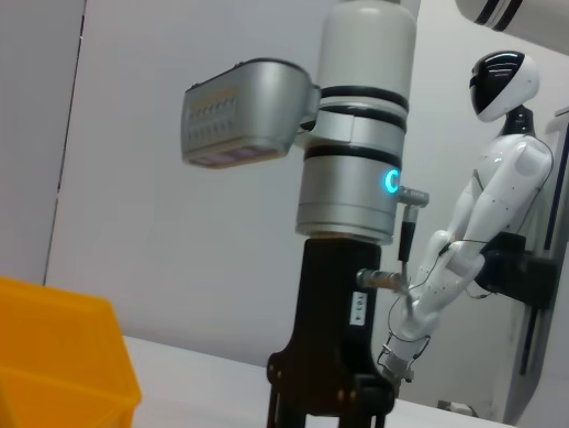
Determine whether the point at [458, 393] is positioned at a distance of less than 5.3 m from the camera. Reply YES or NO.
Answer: YES
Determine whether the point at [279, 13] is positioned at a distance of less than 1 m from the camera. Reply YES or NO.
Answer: YES
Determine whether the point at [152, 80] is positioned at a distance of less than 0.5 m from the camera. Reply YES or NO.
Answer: NO
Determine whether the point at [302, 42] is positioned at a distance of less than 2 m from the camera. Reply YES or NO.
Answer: YES
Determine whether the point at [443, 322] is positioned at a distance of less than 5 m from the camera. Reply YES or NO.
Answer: YES
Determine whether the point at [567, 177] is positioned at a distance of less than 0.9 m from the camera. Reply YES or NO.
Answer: NO
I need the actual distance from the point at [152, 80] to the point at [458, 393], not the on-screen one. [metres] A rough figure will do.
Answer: 2.0 m
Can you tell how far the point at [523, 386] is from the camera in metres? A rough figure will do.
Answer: 1.9 m
